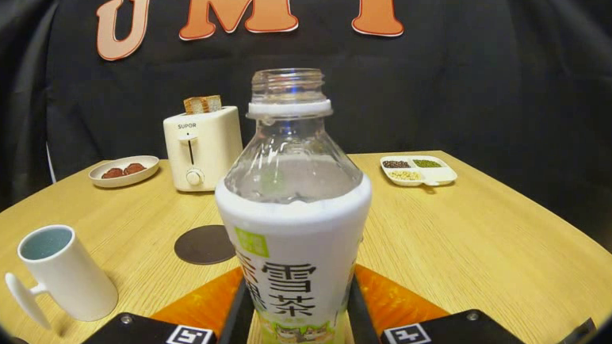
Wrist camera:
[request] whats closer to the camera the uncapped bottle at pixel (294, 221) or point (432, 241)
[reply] the uncapped bottle at pixel (294, 221)
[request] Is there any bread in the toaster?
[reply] Yes, bread is sticking out of the top of the toaster.
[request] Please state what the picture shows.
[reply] The picture shows an open bottle in front of a robotic or hand-held gripper, with a toaster, a mug and dishes on a wooden table against a black backdrop.
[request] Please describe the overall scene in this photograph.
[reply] A gripper with orange and black fingers is positioned around a clear bottle with a white label, above a light wooden table. A white mug, a dark round disc, a toaster, a plate of brown food and a divided dish are arranged on the table. Behind it hangs a black cloth decorated with large orange letters.
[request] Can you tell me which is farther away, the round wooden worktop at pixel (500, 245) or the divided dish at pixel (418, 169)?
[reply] the divided dish
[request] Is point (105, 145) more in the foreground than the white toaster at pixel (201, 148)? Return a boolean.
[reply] false
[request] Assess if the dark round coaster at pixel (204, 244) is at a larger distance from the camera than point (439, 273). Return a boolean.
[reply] true
